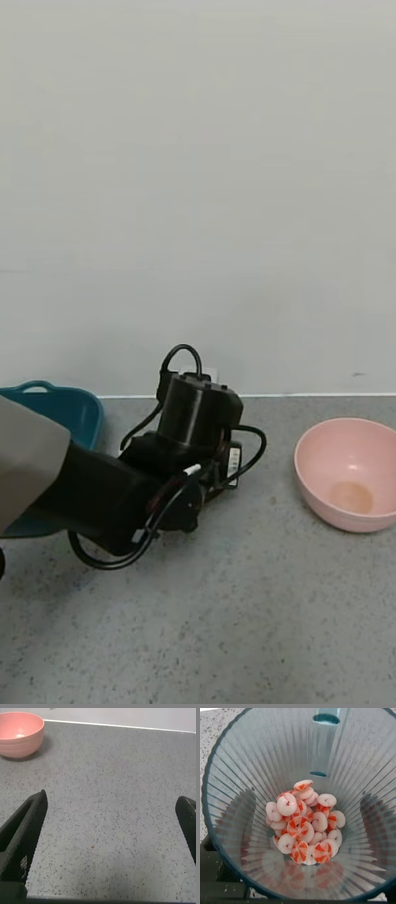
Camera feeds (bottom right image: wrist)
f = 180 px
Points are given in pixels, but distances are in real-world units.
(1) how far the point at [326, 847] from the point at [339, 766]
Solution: 5.8 cm.
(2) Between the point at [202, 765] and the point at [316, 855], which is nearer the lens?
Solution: The point at [316, 855].
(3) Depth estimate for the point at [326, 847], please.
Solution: 12.6 cm.
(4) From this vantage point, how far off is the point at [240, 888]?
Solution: 6.2 cm.
